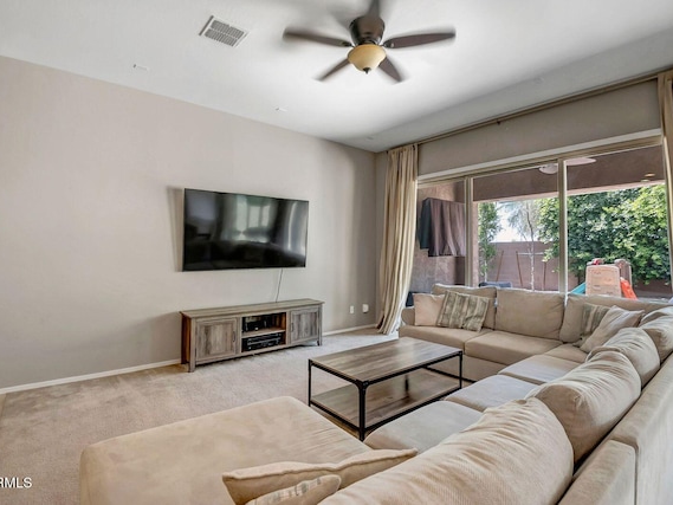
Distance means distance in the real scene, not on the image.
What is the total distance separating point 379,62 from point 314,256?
2.93 metres

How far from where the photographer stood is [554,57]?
291 centimetres

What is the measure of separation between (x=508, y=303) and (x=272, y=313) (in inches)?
105

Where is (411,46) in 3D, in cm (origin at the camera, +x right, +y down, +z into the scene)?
(54, -151, 247)

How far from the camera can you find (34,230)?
117 inches

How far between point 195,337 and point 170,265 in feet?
2.87

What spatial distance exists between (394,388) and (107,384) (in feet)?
8.67

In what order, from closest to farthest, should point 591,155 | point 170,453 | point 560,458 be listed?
point 560,458, point 170,453, point 591,155

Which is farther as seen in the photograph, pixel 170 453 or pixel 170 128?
pixel 170 128

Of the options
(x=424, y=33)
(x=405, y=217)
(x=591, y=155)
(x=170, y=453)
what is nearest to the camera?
(x=170, y=453)

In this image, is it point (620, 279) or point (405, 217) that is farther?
point (405, 217)

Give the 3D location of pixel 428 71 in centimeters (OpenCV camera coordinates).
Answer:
(84, -166, 310)

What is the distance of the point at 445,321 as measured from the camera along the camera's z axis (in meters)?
3.72

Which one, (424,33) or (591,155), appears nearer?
(424,33)

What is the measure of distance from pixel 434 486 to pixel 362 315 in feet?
16.4

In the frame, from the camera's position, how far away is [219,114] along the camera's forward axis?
13.2 feet

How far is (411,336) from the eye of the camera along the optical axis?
3707 mm

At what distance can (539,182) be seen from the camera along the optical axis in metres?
4.11

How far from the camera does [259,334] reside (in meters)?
3.95

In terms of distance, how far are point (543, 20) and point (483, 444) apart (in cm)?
293

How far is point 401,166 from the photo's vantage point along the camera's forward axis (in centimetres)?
526

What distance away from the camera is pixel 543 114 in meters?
3.85

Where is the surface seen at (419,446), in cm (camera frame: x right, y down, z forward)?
(36, 85, 148)
